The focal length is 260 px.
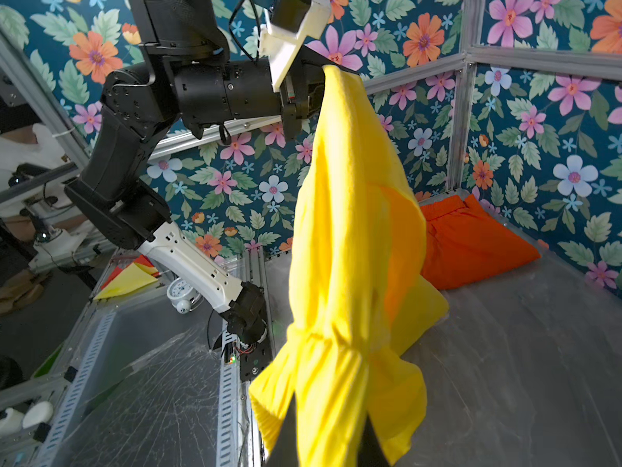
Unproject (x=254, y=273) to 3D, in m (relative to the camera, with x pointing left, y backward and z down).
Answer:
(0.173, -0.832, 0.115)

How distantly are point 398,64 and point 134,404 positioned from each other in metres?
1.015

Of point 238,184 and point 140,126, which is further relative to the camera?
point 238,184

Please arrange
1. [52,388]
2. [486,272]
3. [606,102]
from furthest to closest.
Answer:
[52,388] > [486,272] > [606,102]

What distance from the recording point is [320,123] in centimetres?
11.2

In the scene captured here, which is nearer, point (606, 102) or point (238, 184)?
point (606, 102)

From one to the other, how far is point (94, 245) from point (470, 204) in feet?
4.746

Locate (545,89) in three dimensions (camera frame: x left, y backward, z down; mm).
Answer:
(-524, -546, -302)

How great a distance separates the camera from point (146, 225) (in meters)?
0.464

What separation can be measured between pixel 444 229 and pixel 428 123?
33.1 centimetres

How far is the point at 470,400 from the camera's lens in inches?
18.09

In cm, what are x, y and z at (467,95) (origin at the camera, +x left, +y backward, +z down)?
(-47.5, -75.6, -39.2)

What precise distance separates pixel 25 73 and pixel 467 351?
1016mm

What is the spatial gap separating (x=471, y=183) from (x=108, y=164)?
38.30 inches

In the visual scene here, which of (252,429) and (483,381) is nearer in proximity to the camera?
(483,381)

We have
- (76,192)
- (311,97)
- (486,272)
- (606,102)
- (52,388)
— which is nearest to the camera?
(311,97)

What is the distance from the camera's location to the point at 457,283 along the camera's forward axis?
2.042 ft

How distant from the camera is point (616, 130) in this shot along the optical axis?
17.72 inches

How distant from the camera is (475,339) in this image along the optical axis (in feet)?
1.736

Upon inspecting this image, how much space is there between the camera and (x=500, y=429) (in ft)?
1.378

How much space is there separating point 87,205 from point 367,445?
1.585ft

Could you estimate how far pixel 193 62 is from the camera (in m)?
0.271

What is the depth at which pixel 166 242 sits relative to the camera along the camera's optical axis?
487mm
